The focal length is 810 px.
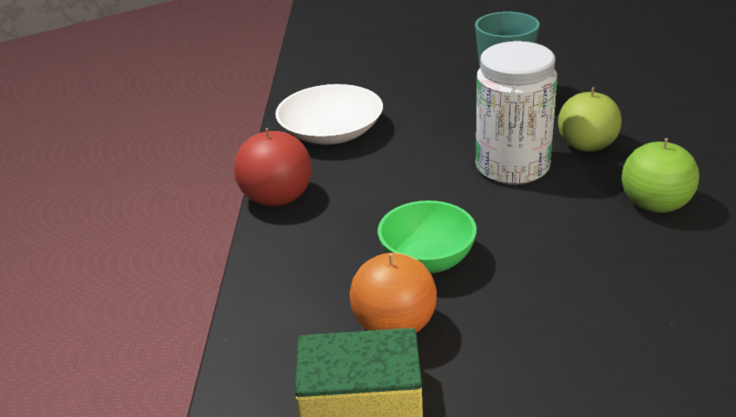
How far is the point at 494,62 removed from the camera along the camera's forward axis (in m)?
0.779

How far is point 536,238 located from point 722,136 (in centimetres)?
28.1

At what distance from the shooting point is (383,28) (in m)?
1.189

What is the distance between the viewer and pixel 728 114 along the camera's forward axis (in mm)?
925

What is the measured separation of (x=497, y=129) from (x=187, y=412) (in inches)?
47.93

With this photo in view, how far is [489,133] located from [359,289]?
0.835 feet

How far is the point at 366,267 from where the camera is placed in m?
0.648

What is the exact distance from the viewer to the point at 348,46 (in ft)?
3.753

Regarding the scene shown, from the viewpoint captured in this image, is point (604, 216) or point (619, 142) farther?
point (619, 142)

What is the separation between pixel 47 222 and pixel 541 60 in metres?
1.972

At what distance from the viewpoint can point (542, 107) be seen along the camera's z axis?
2.574 ft

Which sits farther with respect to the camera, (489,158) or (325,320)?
(489,158)

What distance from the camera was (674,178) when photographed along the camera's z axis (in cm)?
74.0

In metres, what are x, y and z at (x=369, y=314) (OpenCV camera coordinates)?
(0.001, 0.083, 0.633)

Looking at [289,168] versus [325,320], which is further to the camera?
[289,168]

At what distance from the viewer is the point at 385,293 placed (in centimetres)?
62.6

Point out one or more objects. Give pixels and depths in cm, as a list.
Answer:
- bowl [429,233]: 76.5 cm
- sponge [358,374]: 58.0 cm
- jar [515,112]: 78.2 cm

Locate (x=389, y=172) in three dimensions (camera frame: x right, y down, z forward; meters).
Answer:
(0.023, -0.039, 0.870)
